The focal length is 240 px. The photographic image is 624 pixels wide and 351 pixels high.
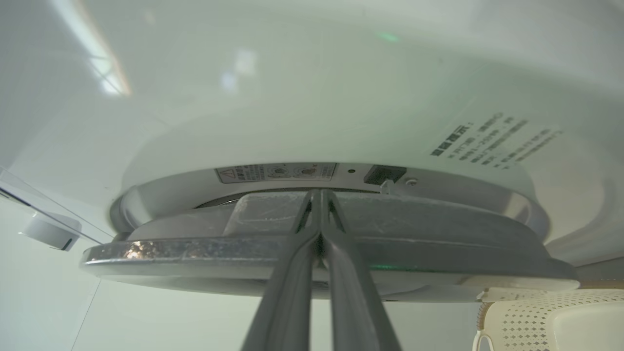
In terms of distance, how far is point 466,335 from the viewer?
549 mm

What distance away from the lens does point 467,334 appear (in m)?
0.548
